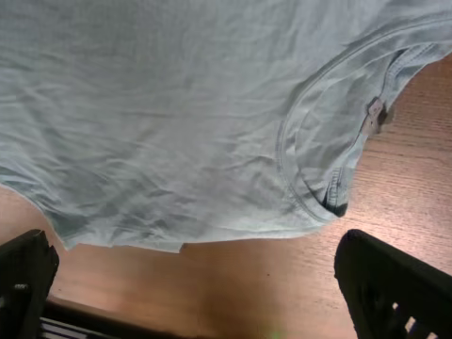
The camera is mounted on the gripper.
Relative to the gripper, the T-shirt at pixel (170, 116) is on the left.
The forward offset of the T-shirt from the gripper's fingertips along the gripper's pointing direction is 23 cm.
